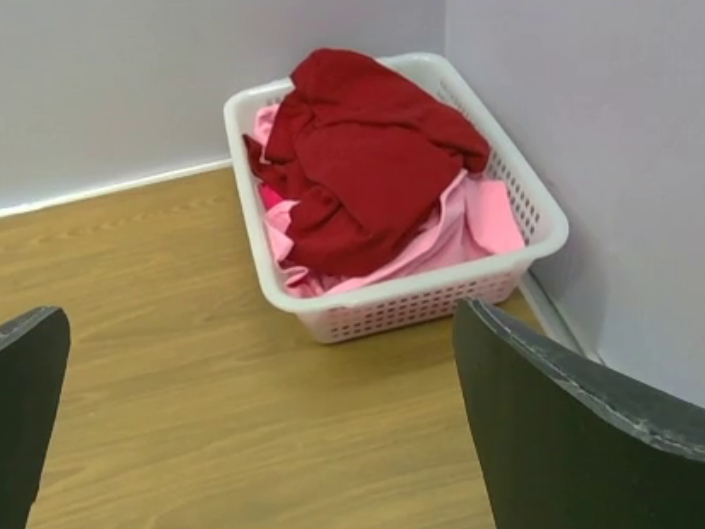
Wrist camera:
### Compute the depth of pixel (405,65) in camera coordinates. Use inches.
The depth is 30.6 in.

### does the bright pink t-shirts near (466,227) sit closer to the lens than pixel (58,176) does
Yes

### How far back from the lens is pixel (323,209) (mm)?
It's about 588 mm away.

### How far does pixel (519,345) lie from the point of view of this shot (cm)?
Depth: 11.7 cm.

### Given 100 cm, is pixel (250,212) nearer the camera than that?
Yes

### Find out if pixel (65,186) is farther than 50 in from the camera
No

